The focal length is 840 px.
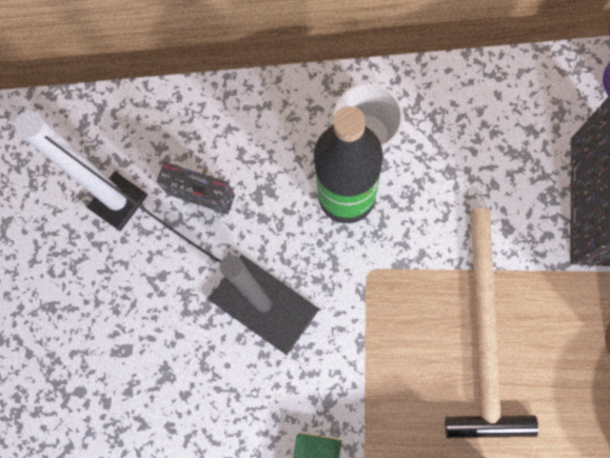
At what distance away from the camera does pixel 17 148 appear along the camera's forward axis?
1.126 metres

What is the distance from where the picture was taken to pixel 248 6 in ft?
3.558

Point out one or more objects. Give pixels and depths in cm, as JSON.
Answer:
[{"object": "bottle", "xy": [348, 167], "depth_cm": 87.5}]

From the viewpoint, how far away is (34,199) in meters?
1.111

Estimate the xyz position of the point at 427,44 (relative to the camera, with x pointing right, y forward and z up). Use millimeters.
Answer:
(181, 1245, 273)

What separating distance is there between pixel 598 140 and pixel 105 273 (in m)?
0.631

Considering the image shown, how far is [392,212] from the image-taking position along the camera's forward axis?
1.087 m

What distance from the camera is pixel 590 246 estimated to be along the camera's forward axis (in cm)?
97.7

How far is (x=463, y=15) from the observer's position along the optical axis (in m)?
1.156

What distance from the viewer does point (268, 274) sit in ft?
3.489

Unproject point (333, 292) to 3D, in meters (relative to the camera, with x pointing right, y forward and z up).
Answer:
(0.036, 1.070, -0.081)

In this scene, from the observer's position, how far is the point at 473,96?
3.653 feet
